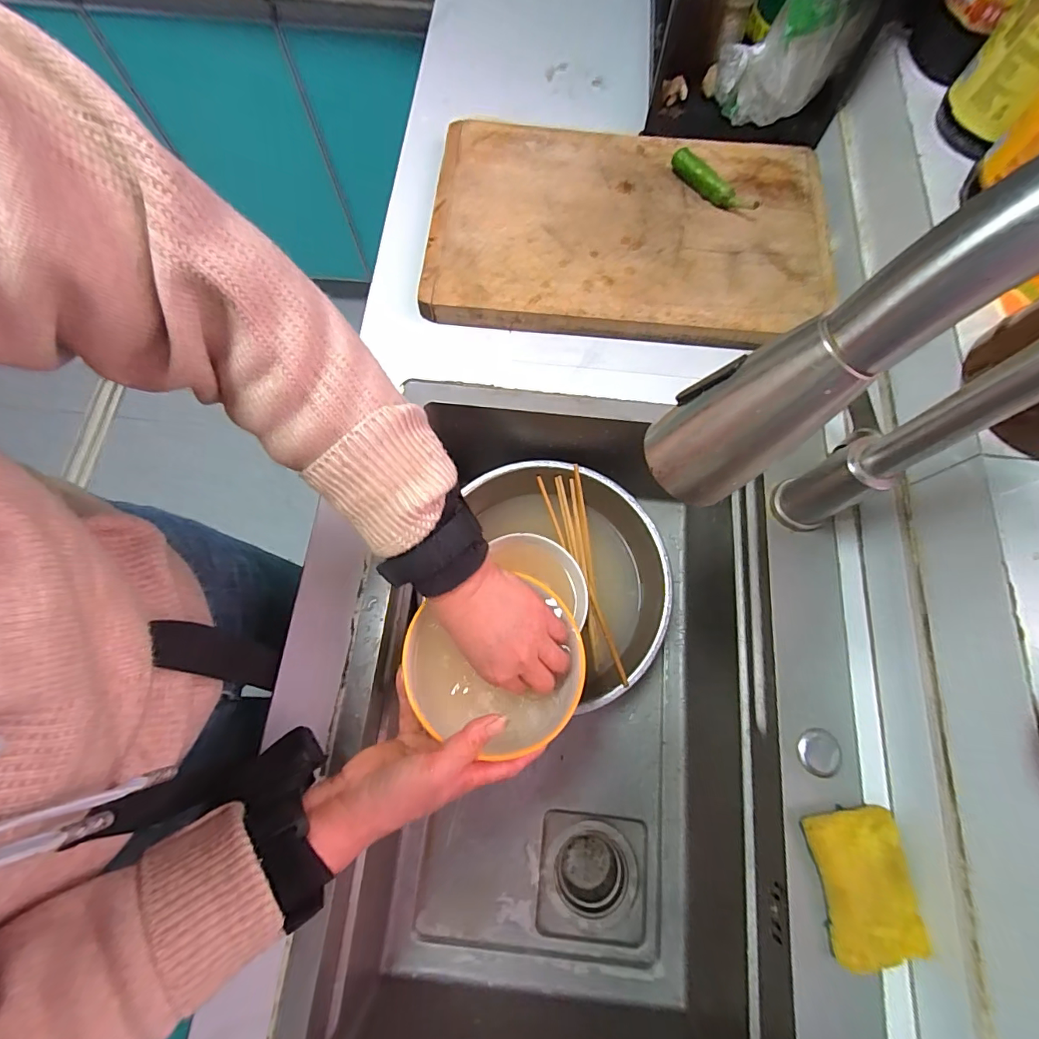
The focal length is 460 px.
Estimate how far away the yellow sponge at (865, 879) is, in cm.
35.8
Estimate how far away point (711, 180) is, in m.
0.525
